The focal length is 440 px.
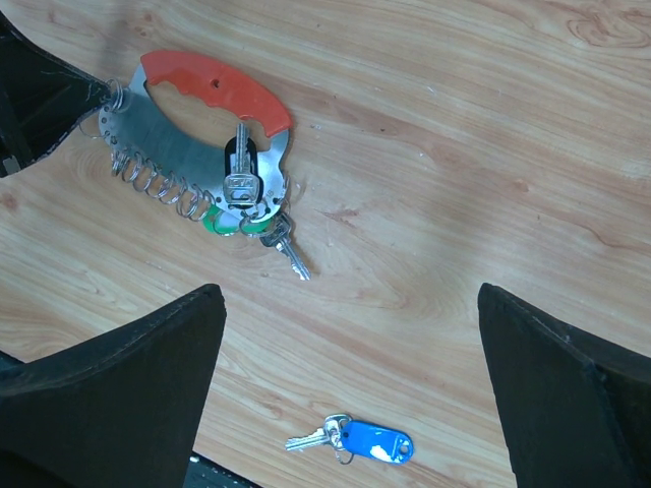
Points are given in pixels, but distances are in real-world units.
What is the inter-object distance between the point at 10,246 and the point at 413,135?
0.317 m

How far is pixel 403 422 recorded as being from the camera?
0.286 metres

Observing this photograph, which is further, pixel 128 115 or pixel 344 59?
pixel 128 115

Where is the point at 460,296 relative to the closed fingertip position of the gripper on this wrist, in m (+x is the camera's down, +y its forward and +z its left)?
(0.016, 0.122, -0.082)

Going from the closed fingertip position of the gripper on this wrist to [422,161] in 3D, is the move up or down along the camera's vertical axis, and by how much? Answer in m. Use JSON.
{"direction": "up", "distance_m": 0.069}

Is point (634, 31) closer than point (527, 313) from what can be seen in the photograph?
No

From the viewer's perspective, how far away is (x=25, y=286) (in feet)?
1.148

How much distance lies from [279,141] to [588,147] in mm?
190

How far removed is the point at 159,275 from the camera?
0.322 metres

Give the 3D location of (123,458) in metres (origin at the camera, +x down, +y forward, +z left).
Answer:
(0.042, 0.087, 0.039)

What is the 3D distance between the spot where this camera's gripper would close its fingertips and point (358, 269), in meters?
0.138

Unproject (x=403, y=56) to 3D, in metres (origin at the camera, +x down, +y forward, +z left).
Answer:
(-0.117, 0.269, -0.049)

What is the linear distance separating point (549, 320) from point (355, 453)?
227mm

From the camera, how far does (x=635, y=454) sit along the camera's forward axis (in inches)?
2.47

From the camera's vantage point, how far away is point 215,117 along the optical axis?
302 millimetres

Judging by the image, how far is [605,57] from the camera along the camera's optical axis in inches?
9.49

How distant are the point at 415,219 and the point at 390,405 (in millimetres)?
124

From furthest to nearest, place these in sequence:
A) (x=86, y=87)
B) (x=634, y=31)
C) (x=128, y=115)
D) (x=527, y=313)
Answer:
1. (x=128, y=115)
2. (x=86, y=87)
3. (x=634, y=31)
4. (x=527, y=313)

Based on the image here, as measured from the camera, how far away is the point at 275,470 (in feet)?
1.021

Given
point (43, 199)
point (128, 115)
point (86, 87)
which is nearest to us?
point (86, 87)

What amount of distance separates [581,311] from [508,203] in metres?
0.079

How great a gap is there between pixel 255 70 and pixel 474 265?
0.192m

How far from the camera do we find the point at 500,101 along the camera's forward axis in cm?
25.7

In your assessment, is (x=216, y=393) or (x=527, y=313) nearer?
(x=527, y=313)

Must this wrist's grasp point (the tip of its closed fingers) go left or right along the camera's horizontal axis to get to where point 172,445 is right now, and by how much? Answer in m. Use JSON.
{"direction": "left", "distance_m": 0.040}

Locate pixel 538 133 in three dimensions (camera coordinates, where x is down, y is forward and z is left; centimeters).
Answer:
(-6.6, 25.3, -12.8)

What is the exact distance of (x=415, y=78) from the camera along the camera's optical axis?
0.880ft
